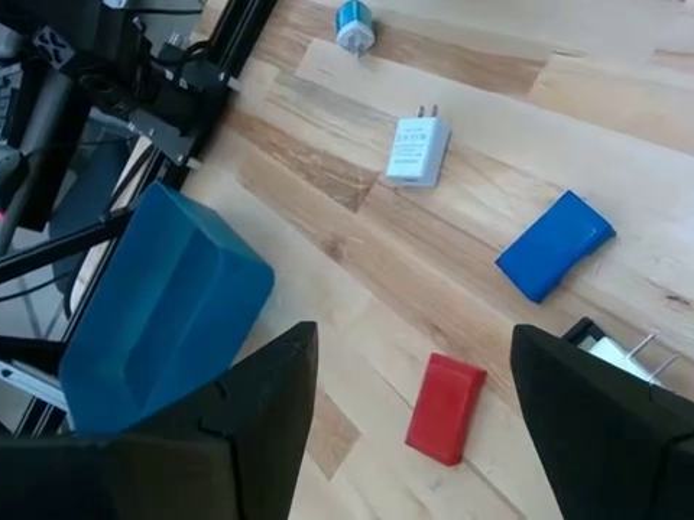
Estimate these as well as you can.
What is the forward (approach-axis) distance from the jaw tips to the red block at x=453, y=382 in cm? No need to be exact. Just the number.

15

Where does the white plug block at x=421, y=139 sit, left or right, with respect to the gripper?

right

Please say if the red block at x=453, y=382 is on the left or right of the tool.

right

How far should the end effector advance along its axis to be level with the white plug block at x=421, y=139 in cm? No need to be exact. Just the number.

26

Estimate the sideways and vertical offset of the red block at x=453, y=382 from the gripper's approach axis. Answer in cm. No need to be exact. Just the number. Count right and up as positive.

[4, -12]

